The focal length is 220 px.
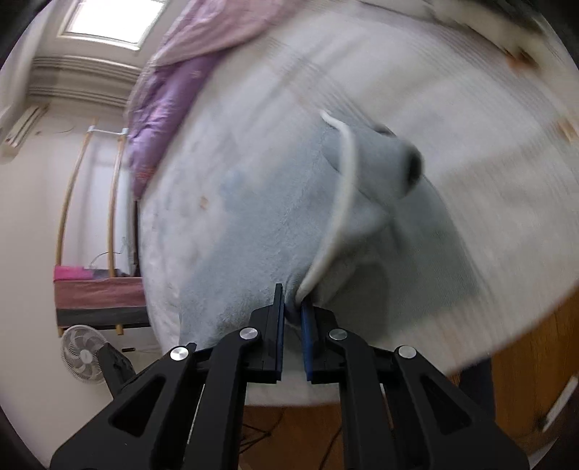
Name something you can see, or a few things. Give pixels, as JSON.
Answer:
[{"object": "white fan", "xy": [83, 354]}, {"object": "low bench", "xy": [97, 300]}, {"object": "white drawstring", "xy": [345, 180]}]

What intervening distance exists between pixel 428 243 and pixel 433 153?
9.7 cm

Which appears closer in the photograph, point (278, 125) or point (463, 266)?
point (463, 266)

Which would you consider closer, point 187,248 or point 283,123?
point 283,123

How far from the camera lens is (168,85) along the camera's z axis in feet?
1.958

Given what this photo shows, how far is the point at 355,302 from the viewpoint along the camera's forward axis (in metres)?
0.227

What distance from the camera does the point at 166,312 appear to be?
1.999 feet

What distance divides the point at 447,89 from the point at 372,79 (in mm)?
105

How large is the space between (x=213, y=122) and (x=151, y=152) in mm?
410

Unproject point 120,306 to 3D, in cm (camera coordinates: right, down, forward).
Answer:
(-110.7, 47.4, 111.4)

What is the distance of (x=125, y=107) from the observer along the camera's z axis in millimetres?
2082

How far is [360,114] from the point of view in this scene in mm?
245

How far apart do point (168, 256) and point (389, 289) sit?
2.002ft

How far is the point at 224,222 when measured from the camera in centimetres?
41.2

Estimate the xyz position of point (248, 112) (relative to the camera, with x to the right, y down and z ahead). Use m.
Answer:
(-0.080, -0.245, 0.396)

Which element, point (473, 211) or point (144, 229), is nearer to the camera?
point (473, 211)

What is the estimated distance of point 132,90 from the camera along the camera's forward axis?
1932 mm

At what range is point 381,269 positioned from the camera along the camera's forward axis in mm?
213
